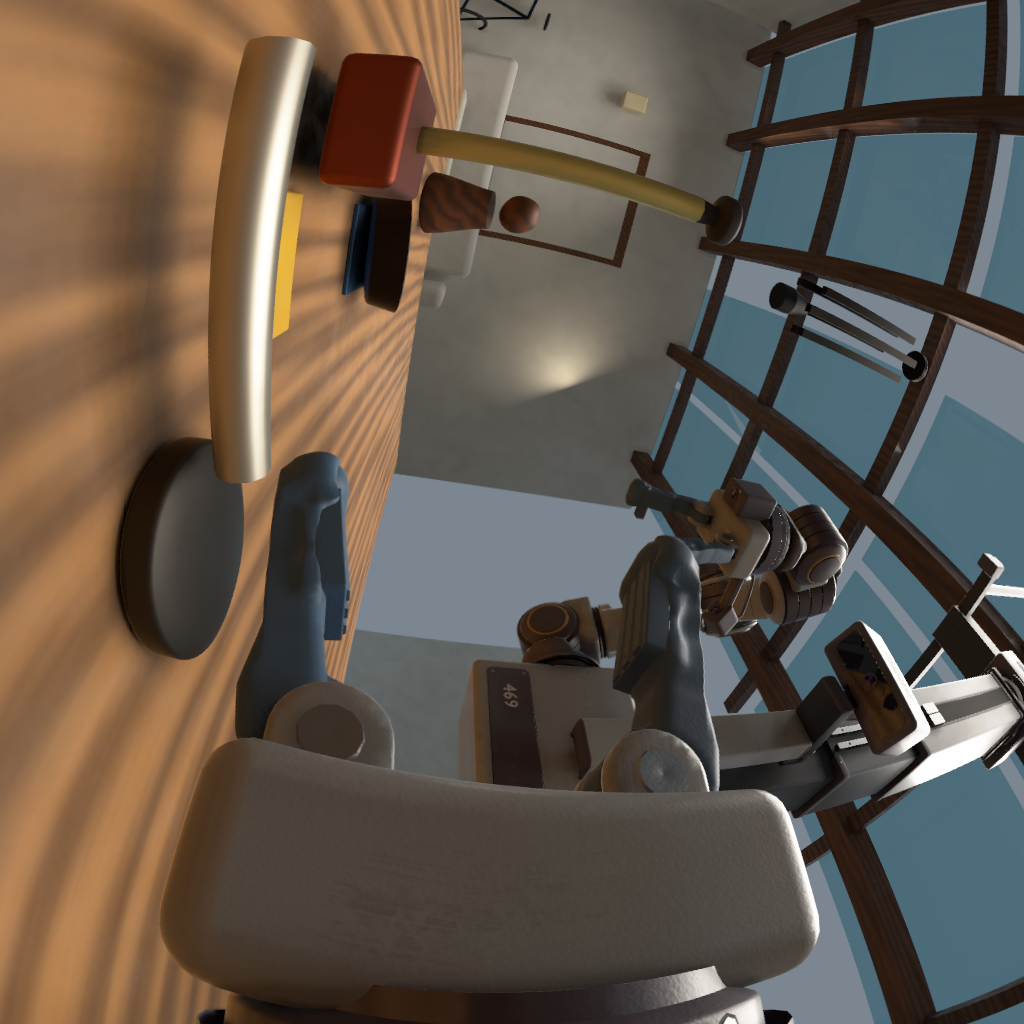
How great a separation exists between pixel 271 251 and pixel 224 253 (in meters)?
0.017

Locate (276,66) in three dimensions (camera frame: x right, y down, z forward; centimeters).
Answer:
(-7.6, -14.3, 10.0)

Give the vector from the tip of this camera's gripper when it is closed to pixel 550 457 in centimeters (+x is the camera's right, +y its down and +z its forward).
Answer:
(43.3, -61.1, 535.2)

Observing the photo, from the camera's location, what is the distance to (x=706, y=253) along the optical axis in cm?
431.7

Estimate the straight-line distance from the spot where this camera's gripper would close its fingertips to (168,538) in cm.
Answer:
14.1

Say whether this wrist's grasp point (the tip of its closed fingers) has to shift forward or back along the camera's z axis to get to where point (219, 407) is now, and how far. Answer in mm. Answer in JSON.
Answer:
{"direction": "forward", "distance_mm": 40}

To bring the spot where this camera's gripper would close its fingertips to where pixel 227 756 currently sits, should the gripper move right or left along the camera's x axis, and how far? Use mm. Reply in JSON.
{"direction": "left", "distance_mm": 23}

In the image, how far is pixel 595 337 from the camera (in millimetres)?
4769

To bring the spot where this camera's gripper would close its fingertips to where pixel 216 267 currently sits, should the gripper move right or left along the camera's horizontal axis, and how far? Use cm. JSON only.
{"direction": "left", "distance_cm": 9.8}

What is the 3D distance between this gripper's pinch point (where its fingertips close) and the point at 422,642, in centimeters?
819.9

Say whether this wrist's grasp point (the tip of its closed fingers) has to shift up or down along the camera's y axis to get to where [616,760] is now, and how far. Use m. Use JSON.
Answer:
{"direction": "down", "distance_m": 0.034}

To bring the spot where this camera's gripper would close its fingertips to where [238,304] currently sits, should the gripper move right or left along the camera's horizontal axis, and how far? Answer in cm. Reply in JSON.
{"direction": "left", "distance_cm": 9.1}

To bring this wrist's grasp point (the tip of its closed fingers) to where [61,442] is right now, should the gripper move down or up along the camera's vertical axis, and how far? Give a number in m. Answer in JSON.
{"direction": "up", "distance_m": 0.027}

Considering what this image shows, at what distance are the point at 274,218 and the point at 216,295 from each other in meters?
0.034

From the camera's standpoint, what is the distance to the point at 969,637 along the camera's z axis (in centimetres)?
95.8

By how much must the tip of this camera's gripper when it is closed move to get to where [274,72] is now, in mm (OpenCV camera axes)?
(-72, -146, -22)

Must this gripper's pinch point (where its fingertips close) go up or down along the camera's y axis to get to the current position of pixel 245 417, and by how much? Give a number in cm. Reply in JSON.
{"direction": "up", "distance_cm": 4.0}

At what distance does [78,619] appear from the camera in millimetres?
129

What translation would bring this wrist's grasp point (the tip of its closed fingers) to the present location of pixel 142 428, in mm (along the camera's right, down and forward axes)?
(-150, -39, 42)

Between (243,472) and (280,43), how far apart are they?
0.162 meters
